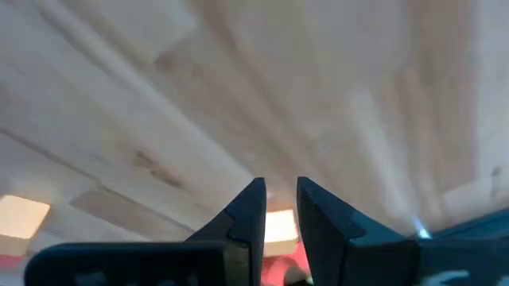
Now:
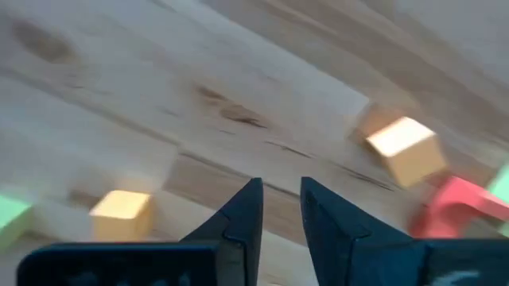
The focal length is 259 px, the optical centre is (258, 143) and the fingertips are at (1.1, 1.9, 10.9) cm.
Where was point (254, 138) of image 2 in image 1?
[175, 194]
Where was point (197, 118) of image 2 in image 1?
[125, 169]
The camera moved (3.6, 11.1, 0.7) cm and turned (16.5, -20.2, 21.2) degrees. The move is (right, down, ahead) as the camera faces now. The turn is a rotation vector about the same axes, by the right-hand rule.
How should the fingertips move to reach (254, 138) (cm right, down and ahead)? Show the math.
Same point in image 1: (175, 194)
Lens distortion: small
Without the rotation = (175, 194) rotated by (-16.5, 20.2, -21.2) degrees = (304, 287)
Disparity in y = 287 - 138 = 149 px
Pixels from centre = 287 - 143 = 144 px
Depth = (focal length · move down - pixels from centre · move ahead) / disparity = (259 · 11.1 - 144 · 0.7) / 149 = (2874.9 - 100.8) / 149 = 2774.1 / 149 = 18.6 cm
Right of the camera = (x - centre x) · depth / focal length = (254 - 258) · 18.6 / 259 = -0.3 cm
Down from the camera = (y - centre y) · depth / focal length = (138 - 143) · 18.6 / 259 = -0.4 cm
From the fingertips = (right, down, depth) - fingertips = (-0.3, -0.4, 18.6) - (1.1, 1.9, 10.9) = (-1.4, -2.3, 7.7) cm
Between the fingers? no
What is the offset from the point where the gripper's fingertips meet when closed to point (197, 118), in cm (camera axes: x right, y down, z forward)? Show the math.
Same point in image 1: (125, 169)
Lens distortion: small
Without the rotation = (125, 169) rotated by (-16.5, 20.2, -21.2) degrees = (249, 272)
Disparity in y = 272 - 118 = 154 px
Pixels from centre = 272 - 143 = 129 px
Depth = (focal length · move down - pixels from centre · move ahead) / disparity = (259 · 11.1 - 129 · 0.7) / 154 = (2874.9 - 90.3) / 154 = 2784.6 / 154 = 18.1 cm
Right of the camera = (x - centre x) · depth / focal length = (197 - 258) · 18.1 / 259 = -4.3 cm
Down from the camera = (y - centre y) · depth / focal length = (118 - 143) · 18.1 / 259 = -1.7 cm
From the fingertips = (right, down, depth) - fingertips = (-4.3, -1.7, 18.1) - (1.1, 1.9, 10.9) = (-5.4, -3.6, 7.2) cm
Between the fingers? no
